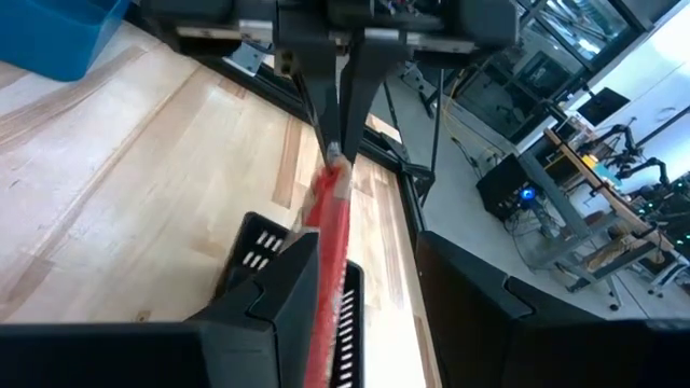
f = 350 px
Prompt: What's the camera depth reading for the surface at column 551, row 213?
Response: 3.199 meters.

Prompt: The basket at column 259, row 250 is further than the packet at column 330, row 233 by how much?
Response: 0.126 meters.

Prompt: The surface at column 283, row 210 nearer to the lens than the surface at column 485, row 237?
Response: Yes.

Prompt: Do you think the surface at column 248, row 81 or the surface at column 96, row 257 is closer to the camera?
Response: The surface at column 96, row 257.

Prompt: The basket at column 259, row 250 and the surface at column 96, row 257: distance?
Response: 0.113 meters.

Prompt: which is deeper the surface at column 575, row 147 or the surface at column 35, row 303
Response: The surface at column 575, row 147.

